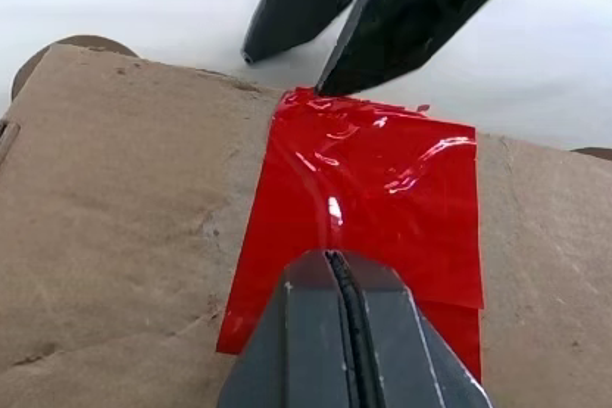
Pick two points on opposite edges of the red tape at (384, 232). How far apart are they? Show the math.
True size ≈ 4.4 cm
Endpoints: (249, 219), (478, 241)
Size in the image = √((478 - 249)² + (241 - 219)²) = 230 px
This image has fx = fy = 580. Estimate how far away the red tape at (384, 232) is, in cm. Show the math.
Depth = focal length × true size / size in the image = 580 × 4.4 / 230 = 11.1 cm
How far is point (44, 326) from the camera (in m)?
0.097
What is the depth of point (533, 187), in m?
0.132
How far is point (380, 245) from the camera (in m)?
0.108
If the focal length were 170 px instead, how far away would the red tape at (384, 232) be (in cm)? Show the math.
Depth = focal length × true size / size in the image = 170 × 4.4 / 230 = 3.3 cm
